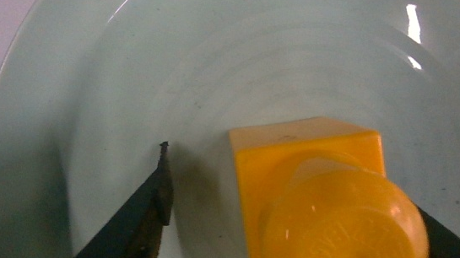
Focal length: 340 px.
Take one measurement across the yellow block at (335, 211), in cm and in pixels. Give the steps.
Actual size ≈ 3.5 cm
Opposite edges: (244, 226), (409, 200)
Size in the image = √((409 - 244)² + (226 - 200)²) = 167 px
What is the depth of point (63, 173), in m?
0.100
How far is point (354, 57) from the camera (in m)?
0.106
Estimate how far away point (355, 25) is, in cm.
10.6
